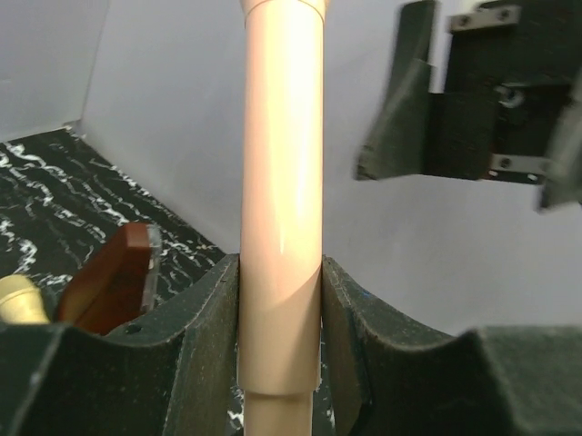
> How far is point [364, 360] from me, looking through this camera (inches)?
2.6
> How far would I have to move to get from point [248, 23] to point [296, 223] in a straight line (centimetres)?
8.6
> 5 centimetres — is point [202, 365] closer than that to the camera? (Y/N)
N
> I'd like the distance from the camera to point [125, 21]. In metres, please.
0.624
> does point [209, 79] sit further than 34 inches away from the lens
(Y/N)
N
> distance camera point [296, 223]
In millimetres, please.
130
